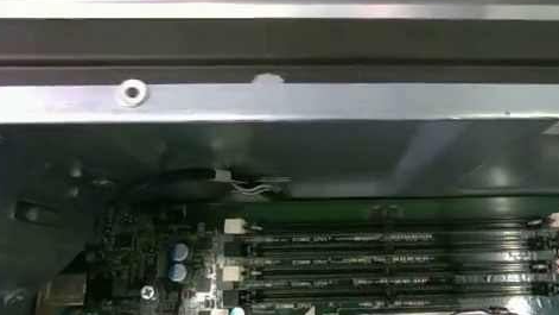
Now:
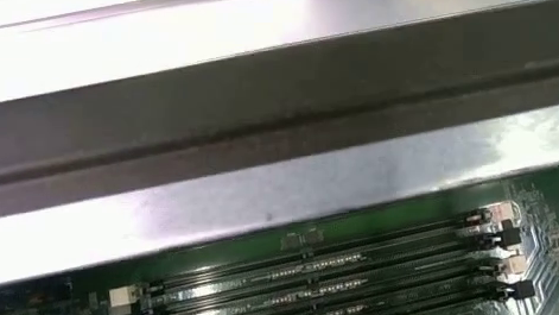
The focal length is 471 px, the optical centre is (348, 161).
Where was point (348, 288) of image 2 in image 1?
[417, 261]
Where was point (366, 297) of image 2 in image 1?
[431, 272]
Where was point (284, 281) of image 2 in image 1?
[364, 244]
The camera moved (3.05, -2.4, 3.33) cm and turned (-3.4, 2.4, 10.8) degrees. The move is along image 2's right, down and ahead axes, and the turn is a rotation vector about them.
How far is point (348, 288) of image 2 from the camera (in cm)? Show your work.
Same point in image 1: (417, 261)
Lens distortion: small
Without the rotation = (417, 261) rotated by (3.4, -2.4, -10.8) degrees = (411, 219)
Parallax in y = 219 − 288 = -69 px
Pixels from centre = 219 − 161 = 58 px
Depth = (focal length × move down − pixels from centre × move ahead) ÷ parallax = (471 × (-2.4) − 58 × 3.33) ÷ (-69) = (-1130.4 − 193.14) ÷ (-69) = -1323.54 ÷ (-69) = 19.2 cm
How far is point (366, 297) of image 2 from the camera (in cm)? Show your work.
Same point in image 1: (431, 272)
Lens distortion: small
Without the rotation = (431, 272) rotated by (3.4, -2.4, -10.8) degrees = (426, 227)
Parallax in y = 227 − 297 = -70 px
Pixels from centre = 227 − 161 = 66 px
Depth = (focal length × move down − pixels from centre × move ahead) ÷ parallax = (471 × (-2.4) − 66 × 3.33) ÷ (-70) = (-1130.4 − 219.78) ÷ (-70) = -1350.18 ÷ (-70) = 19.3 cm
